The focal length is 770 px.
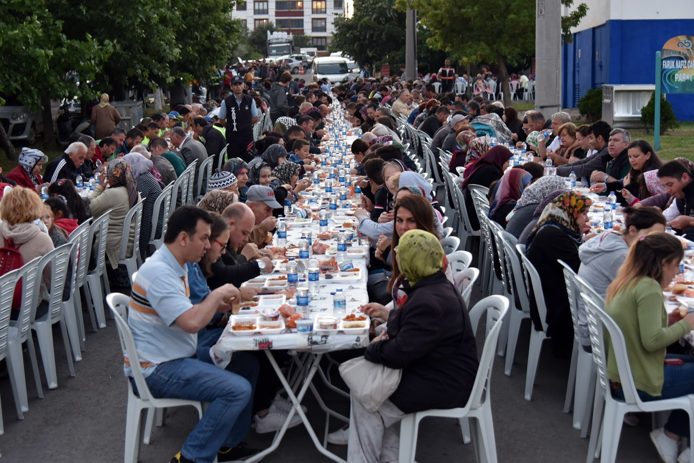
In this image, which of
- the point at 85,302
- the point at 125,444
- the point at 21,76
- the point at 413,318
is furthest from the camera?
the point at 21,76

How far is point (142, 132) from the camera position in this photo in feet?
37.1

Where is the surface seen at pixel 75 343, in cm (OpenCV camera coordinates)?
(-217, 89, 614)

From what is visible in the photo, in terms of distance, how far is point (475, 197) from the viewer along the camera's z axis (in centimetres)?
780

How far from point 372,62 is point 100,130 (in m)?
30.8

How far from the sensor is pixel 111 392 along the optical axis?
5.56m

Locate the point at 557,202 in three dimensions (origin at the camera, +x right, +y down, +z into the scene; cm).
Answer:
(143, -20, 521)

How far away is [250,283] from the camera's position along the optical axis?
16.8 ft

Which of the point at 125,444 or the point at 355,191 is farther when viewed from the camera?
the point at 355,191

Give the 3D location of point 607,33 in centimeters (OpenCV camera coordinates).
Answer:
(787, -598, 2325)

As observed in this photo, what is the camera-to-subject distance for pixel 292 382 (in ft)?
15.7

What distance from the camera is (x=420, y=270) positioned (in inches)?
149

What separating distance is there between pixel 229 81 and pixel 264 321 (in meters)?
24.7

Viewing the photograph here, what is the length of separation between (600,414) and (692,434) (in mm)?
529

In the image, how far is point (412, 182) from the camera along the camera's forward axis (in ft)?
20.2

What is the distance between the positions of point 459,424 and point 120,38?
14.9m

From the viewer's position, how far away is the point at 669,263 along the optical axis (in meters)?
3.96

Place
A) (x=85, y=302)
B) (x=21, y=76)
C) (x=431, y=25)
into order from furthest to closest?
(x=431, y=25), (x=21, y=76), (x=85, y=302)

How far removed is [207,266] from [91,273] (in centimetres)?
256

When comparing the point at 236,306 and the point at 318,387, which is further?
the point at 318,387

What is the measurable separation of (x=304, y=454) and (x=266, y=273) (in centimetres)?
134

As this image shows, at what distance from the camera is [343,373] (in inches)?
157

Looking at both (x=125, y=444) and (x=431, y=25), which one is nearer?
(x=125, y=444)
